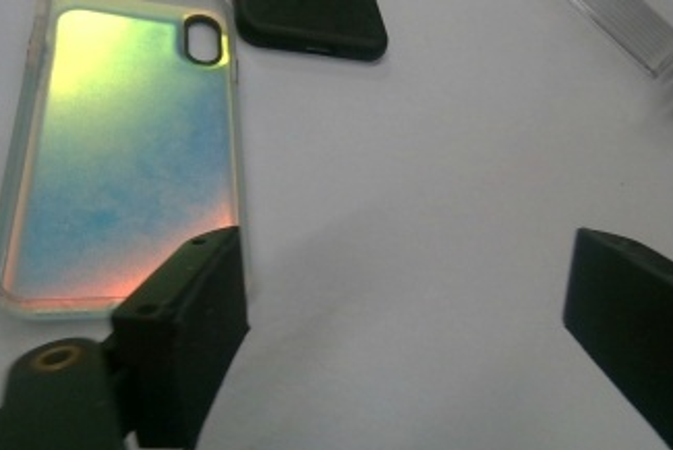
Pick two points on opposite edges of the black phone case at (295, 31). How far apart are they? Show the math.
Physical size ≈ 7.4 cm
Edge pixels: (239, 31), (384, 31)
Size in the image = 384 - 239 = 145 px
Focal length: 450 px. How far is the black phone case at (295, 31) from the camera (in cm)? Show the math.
Distance from the camera = focal length * physical size / size in the image = 450 * 7.4 / 145 = 23.0 cm
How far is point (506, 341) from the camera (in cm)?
18.5
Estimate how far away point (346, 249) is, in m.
0.179
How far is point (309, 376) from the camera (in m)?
0.152
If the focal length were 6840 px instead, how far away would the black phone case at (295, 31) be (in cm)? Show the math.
Distance from the camera = focal length * physical size / size in the image = 6840 * 7.4 / 145 = 349.1 cm
